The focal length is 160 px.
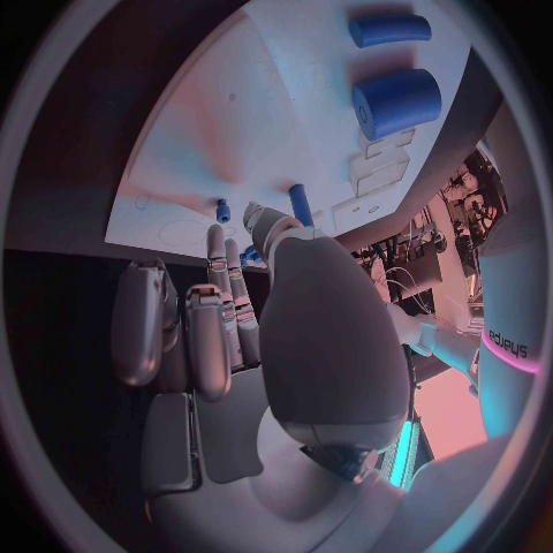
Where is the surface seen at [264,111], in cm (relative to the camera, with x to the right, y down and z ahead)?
(-0.5, -8.8, 8.2)

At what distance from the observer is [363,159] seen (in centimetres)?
13.0

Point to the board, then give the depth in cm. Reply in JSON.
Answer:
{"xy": [230, 127], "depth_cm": 8.6}

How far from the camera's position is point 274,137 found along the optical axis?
0.103m

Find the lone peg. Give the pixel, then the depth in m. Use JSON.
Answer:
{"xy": [298, 201], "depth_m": 0.141}

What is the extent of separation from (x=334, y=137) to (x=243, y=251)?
22.9cm

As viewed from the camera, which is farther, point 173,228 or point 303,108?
point 173,228

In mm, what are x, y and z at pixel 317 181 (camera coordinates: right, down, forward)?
(53, -87, 164)

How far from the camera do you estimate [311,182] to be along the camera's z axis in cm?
16.4

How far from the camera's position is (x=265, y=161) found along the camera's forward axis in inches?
4.87

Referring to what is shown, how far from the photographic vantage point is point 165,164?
0.090m

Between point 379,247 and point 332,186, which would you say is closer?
point 332,186

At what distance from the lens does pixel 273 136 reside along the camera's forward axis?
0.102m

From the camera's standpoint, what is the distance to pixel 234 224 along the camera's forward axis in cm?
20.3

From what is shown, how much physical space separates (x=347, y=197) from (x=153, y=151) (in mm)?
239

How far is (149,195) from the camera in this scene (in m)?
0.111

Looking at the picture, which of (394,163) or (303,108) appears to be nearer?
(303,108)

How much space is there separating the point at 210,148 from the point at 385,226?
0.551 meters

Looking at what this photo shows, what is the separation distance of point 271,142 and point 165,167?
3.34 inches
